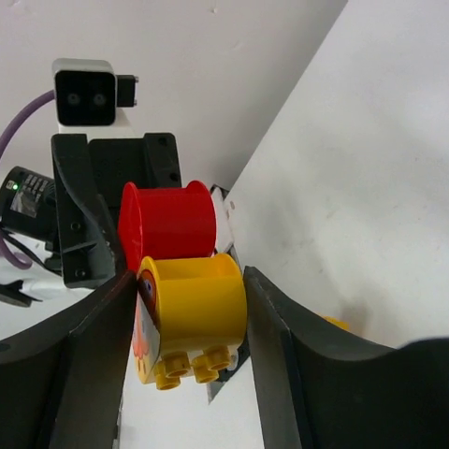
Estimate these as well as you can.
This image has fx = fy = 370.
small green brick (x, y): not found
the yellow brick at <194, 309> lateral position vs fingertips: right: 0.002 m
